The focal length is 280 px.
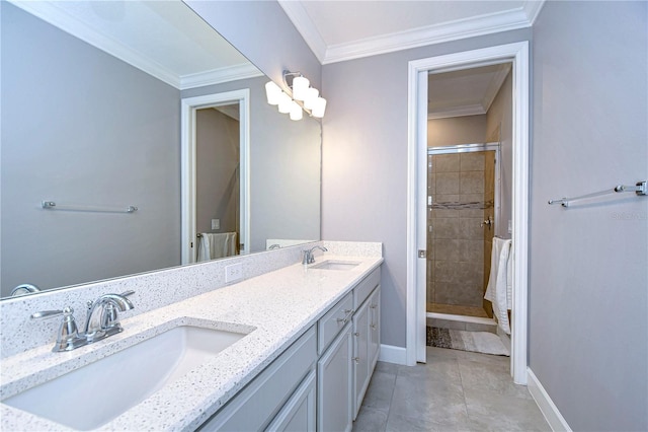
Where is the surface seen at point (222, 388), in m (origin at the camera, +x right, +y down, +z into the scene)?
(-0.19, 0.33, 0.54)

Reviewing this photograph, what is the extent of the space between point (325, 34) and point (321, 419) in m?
2.47

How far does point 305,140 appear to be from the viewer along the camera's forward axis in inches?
88.0

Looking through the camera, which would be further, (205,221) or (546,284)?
(546,284)

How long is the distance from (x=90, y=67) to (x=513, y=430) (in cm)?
246

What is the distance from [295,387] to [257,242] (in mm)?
900

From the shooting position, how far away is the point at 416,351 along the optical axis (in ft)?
7.44

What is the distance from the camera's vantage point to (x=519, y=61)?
1.99 meters

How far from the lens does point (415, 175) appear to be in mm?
2221

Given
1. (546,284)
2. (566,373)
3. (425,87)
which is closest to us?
(566,373)

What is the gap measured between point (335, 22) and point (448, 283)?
315cm

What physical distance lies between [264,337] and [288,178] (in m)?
1.39

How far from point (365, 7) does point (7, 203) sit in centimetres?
214

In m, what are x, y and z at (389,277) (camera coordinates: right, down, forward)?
(0.53, 0.49, 2.29)

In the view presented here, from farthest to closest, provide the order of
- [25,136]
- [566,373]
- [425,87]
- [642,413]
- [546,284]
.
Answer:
[425,87], [546,284], [566,373], [642,413], [25,136]

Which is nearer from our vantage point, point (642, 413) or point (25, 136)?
point (25, 136)

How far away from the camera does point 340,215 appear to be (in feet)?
7.93

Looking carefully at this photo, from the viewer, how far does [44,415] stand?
0.59 m

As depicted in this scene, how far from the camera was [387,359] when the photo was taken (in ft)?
7.52

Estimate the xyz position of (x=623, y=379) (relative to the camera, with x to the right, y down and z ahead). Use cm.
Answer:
(109, 59, 103)

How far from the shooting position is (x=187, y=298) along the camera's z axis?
3.67 ft

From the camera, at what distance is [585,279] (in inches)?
51.1

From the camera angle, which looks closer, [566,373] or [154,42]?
[154,42]
